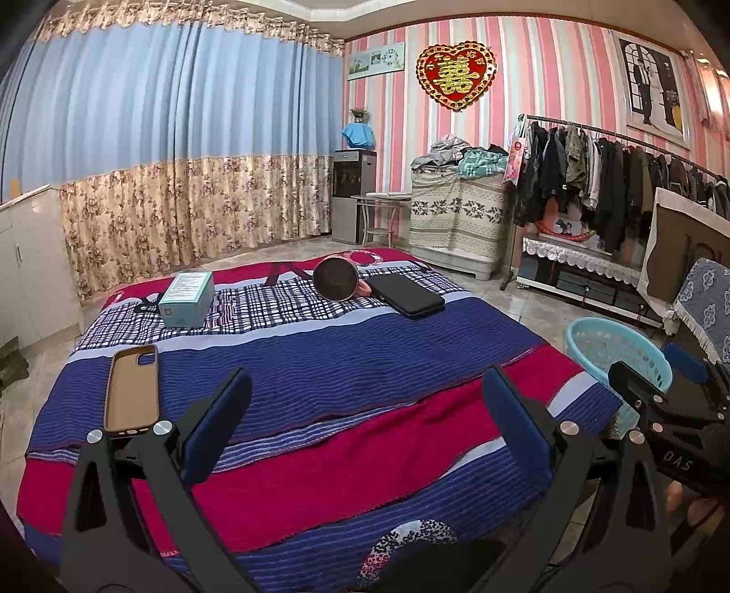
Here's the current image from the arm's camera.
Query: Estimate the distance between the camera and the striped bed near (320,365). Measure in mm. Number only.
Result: 323
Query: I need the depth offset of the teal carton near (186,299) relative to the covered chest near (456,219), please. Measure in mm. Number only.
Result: -1700
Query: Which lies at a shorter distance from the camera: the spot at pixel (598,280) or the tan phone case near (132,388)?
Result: tan phone case near (132,388)
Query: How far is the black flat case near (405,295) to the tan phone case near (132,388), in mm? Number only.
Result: 434
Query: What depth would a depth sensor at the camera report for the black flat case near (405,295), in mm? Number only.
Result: 477
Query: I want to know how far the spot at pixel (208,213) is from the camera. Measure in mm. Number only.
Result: 2164
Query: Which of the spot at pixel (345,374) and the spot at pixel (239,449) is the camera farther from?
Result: spot at pixel (345,374)
